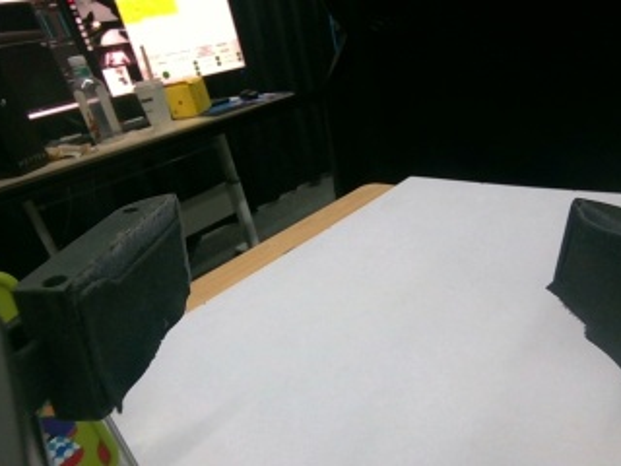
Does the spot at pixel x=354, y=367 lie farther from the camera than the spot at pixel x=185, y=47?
no
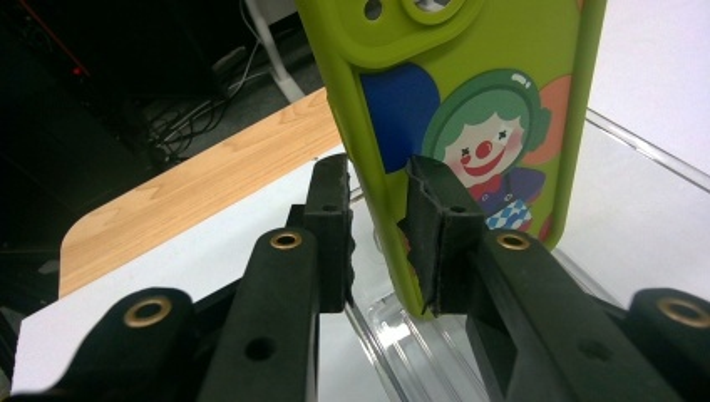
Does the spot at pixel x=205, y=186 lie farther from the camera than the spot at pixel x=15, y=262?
no
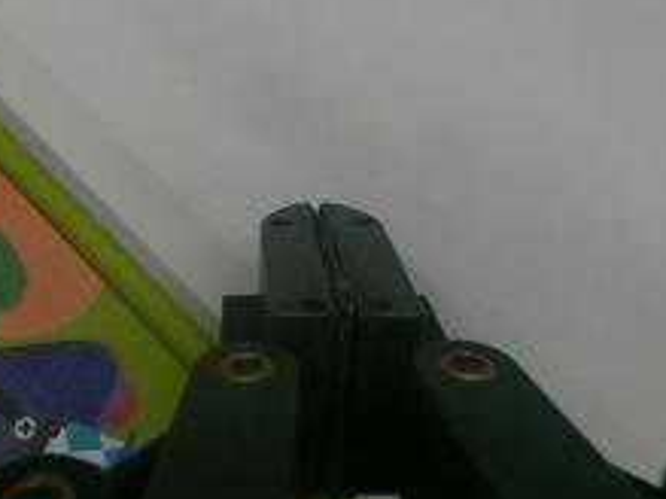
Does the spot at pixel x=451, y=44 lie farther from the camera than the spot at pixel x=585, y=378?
yes
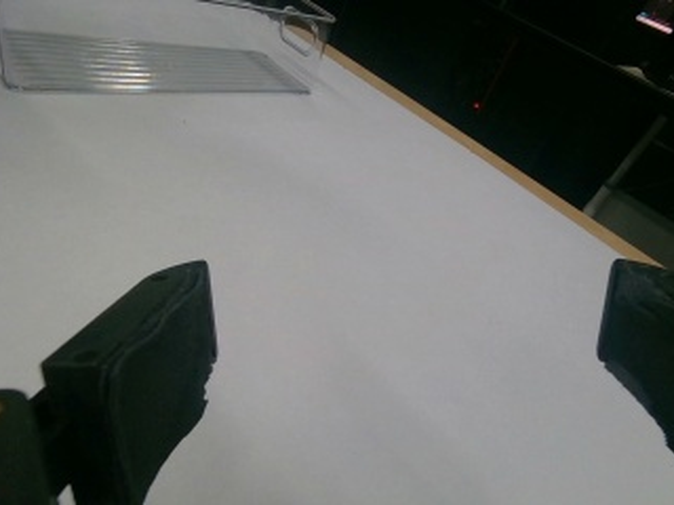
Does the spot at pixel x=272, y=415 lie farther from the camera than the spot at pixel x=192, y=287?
yes
